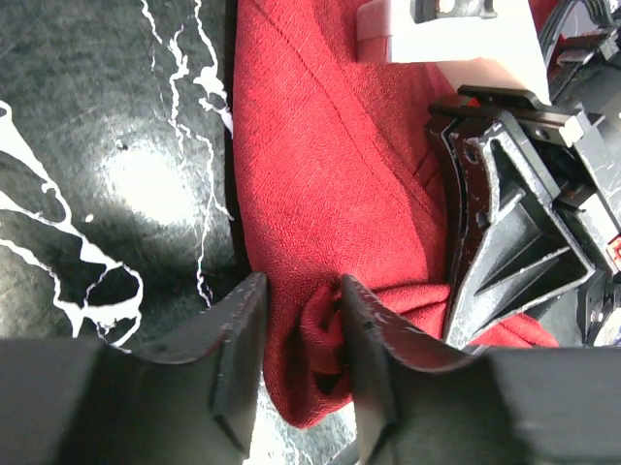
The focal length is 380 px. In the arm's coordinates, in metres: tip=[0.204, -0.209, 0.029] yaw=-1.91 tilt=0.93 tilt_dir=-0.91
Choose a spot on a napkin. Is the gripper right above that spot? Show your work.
Napkin: pixel (330, 174)
Going straight down, the gripper lands at: (306, 284)
Error right in the picture ≈ 0.019 m
Error up in the picture ≈ 0.044 m
Picture right, in the arm's axes = (cos(yaw), sin(yaw)) = (cos(-1.91), sin(-1.91)) = (-0.333, -0.943)
Picture up, in the arm's axes = (-sin(yaw), cos(yaw)) = (0.943, -0.333)
Move = error right × picture right + error up × picture up = 0.019 × (-0.333, -0.943) + 0.044 × (0.943, -0.333) = (0.035, -0.033) m
Target = tip + move = (0.204, -0.209) + (0.035, -0.033) = (0.239, -0.242) m
Length of the move = √(0.035² + (-0.033)²) = 0.048 m
Lined up (within 0.02 m)? 0.048 ≥ 0.02, so no
